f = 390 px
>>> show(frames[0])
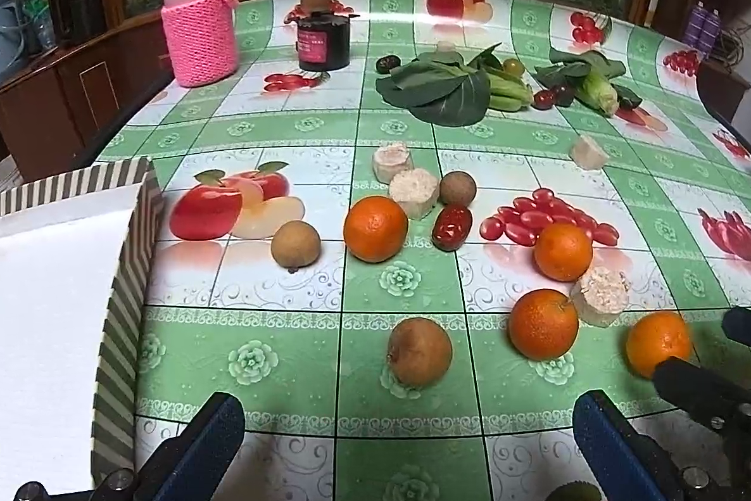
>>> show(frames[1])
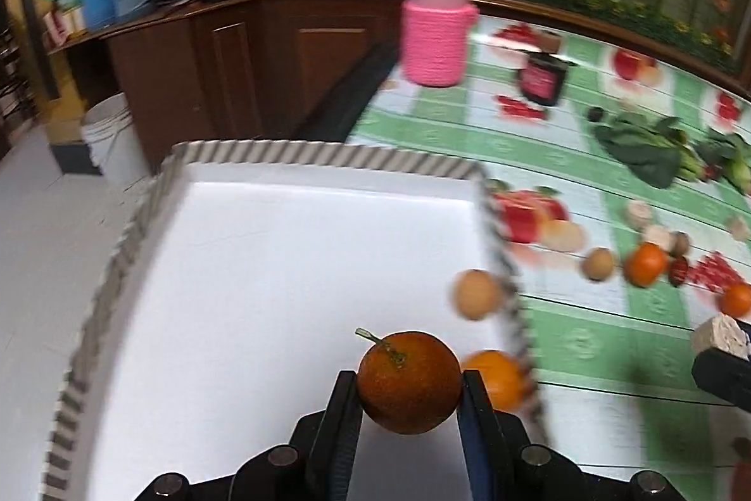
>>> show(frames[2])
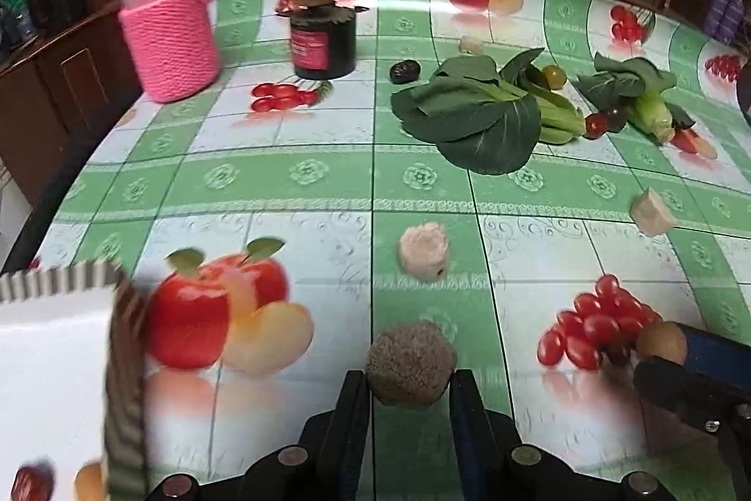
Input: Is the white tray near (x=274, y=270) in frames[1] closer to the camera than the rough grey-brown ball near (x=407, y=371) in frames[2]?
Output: no
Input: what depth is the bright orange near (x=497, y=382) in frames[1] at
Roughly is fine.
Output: 17 cm
